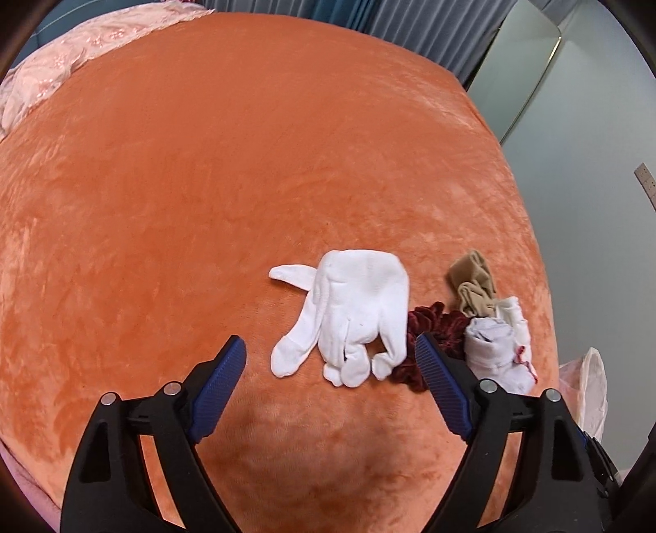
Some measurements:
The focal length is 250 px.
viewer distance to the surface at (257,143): 26.9 cm
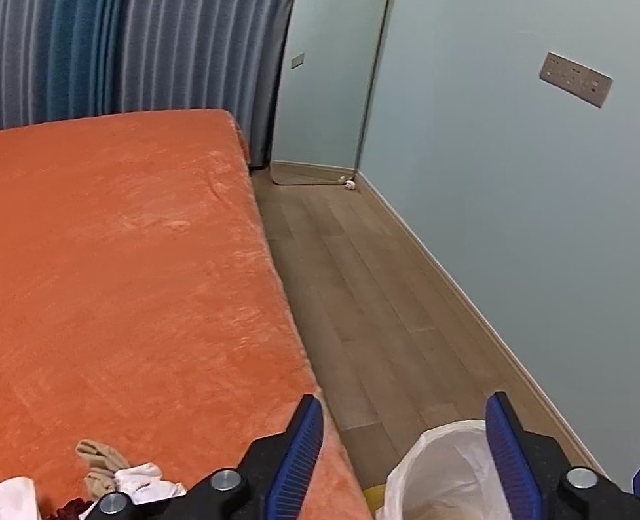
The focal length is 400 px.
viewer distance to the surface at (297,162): 217.7 cm
